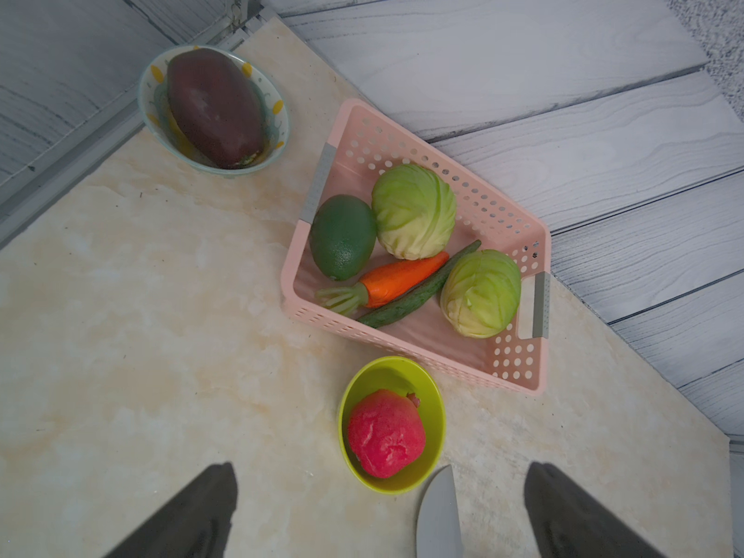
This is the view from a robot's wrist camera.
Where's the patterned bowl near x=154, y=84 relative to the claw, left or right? left
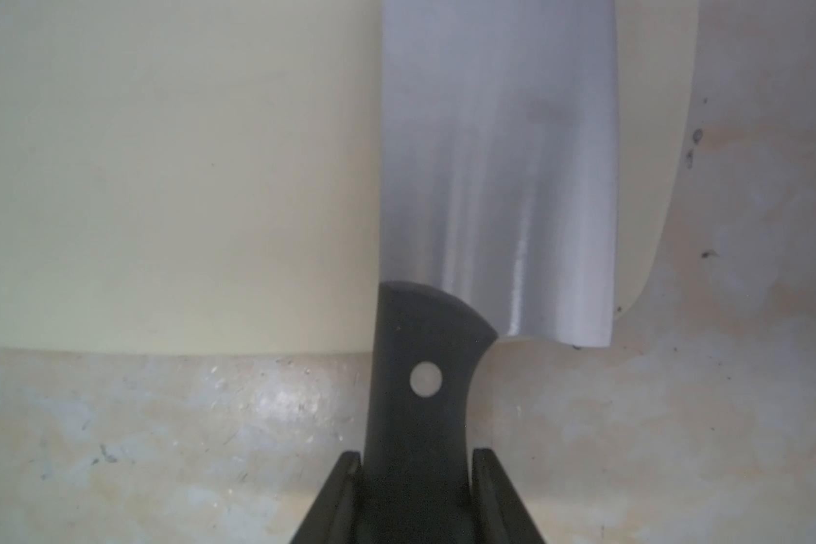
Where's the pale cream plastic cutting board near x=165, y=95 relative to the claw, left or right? left
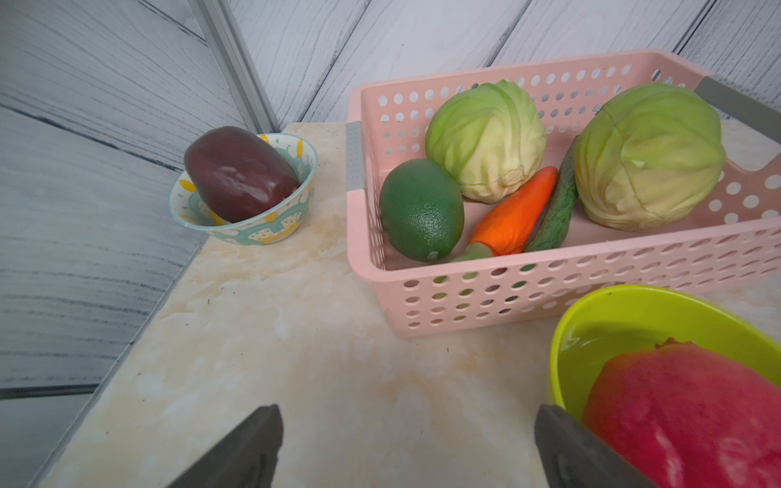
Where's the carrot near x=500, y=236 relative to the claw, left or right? right
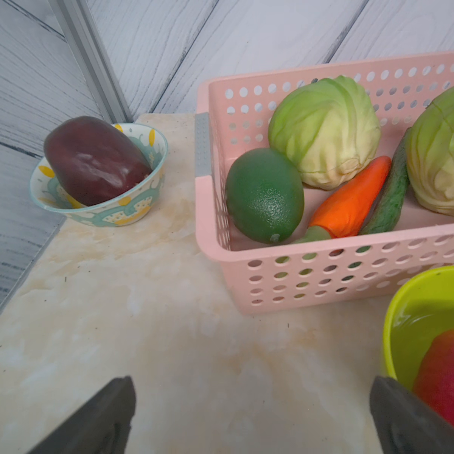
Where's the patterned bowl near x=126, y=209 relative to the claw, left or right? left
